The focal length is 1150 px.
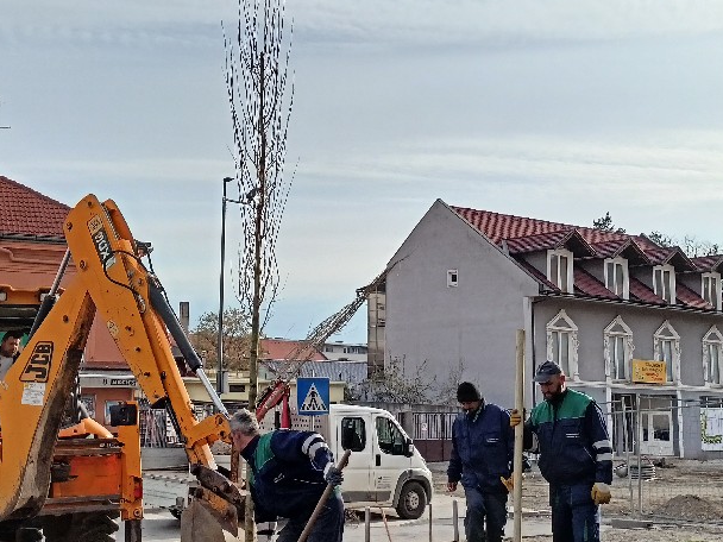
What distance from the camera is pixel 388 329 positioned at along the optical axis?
4729 cm

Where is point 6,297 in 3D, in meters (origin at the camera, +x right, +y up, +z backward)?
(-3.56, -0.27, -11.37)

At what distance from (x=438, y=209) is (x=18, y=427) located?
36.2 meters

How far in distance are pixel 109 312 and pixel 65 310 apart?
2.30 feet

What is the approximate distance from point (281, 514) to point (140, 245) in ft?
10.9

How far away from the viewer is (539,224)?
4880cm

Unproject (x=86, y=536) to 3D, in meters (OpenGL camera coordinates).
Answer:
(-2.98, -2.87, -12.42)

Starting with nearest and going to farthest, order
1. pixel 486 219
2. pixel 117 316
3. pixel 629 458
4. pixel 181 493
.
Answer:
pixel 117 316 → pixel 181 493 → pixel 629 458 → pixel 486 219

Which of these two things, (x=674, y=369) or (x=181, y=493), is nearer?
(x=181, y=493)

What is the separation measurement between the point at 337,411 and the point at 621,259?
2790cm

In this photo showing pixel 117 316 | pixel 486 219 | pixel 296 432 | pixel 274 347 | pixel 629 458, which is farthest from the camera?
pixel 274 347

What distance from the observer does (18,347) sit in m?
10.8

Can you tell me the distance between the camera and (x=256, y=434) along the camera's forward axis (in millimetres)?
8228

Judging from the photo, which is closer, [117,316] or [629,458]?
[117,316]

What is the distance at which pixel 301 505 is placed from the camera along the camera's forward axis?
26.1ft

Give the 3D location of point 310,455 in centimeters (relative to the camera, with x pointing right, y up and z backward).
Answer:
(-34, -124, -778)

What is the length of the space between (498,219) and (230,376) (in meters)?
21.9

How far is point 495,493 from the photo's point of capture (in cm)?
1057

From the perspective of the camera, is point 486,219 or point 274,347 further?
point 274,347

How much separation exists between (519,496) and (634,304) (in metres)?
36.7

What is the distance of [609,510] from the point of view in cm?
2159

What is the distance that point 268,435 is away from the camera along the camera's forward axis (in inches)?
318

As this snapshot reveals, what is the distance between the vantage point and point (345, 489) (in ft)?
63.9
